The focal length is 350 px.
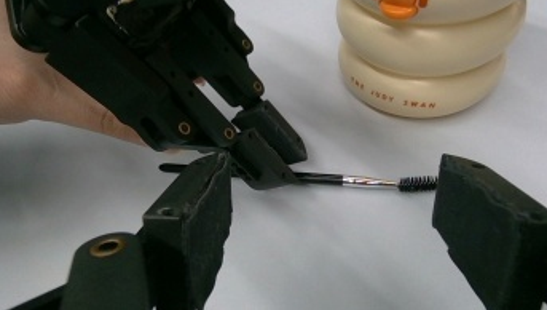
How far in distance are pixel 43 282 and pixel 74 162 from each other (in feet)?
0.27

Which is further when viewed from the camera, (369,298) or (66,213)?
(66,213)

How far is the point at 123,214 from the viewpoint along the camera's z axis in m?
0.21

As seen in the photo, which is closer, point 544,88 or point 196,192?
point 196,192

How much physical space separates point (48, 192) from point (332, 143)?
0.18 m

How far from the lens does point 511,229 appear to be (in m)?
0.07

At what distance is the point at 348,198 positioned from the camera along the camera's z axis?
0.609 feet

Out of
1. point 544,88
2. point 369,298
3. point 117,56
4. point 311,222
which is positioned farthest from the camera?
point 544,88

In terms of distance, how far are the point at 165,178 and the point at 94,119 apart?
7.1cm

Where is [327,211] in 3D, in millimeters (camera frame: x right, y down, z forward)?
(29, 30, 184)

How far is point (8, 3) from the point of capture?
0.12 m

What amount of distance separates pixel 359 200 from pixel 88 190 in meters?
0.17

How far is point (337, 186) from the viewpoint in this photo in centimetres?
19.2

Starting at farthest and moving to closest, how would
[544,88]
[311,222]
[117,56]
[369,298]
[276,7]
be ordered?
[276,7], [544,88], [311,222], [369,298], [117,56]

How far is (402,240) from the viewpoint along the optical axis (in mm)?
166

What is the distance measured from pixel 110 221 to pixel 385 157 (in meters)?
0.16

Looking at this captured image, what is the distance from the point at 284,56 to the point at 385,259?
0.565 ft

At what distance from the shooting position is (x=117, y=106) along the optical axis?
133 millimetres

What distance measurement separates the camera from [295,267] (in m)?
0.17

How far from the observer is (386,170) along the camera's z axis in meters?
0.19

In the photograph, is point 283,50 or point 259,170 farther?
point 283,50

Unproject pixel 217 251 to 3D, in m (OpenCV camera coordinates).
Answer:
(-0.013, 0.023, 0.085)

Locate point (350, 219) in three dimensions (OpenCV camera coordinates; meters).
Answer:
(0.040, 0.034, 0.178)
